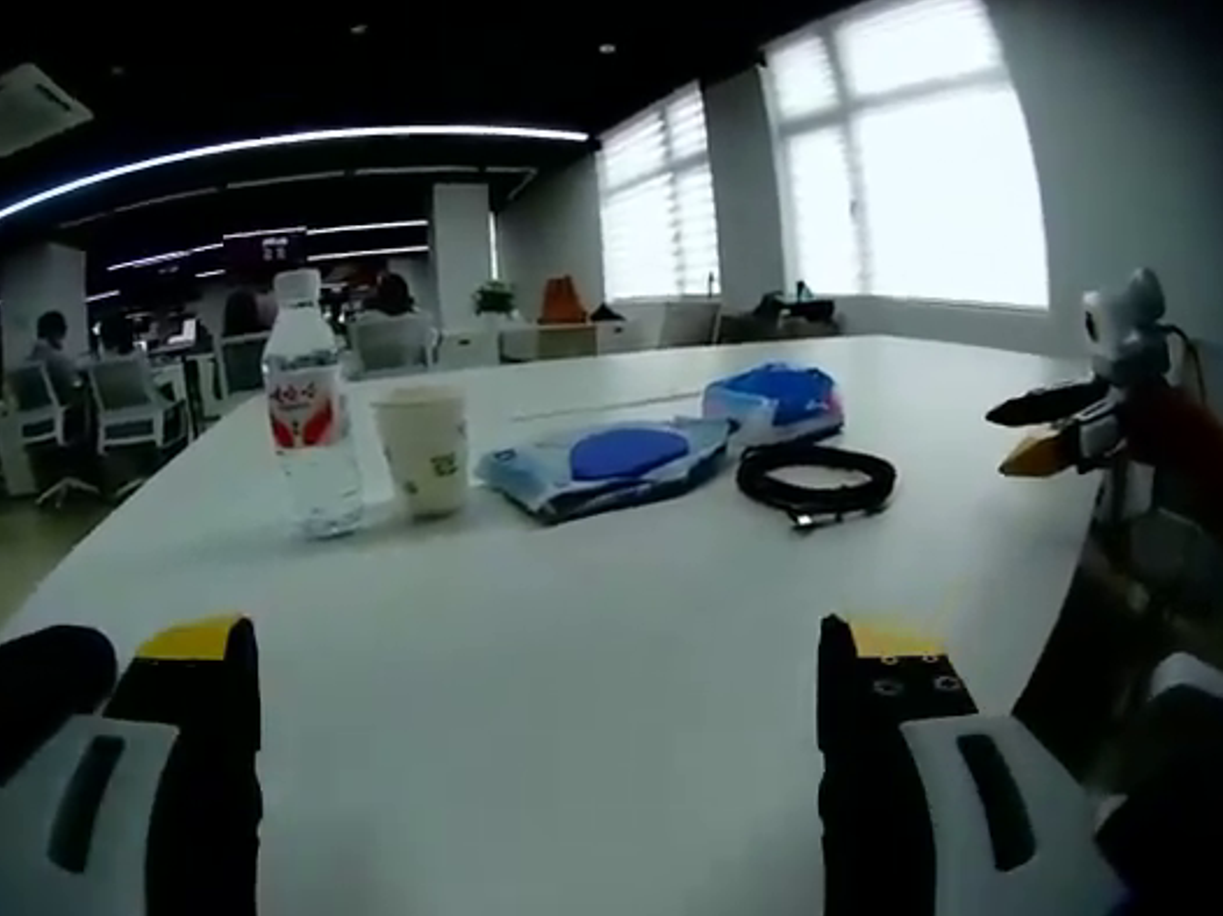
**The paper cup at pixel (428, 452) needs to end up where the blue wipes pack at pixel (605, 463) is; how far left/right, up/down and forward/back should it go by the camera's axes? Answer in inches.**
right 4.8 inches, down 0.6 inches, forward 2.3 inches

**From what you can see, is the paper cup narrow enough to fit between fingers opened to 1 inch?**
no

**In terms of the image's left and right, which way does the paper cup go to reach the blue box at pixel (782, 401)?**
right

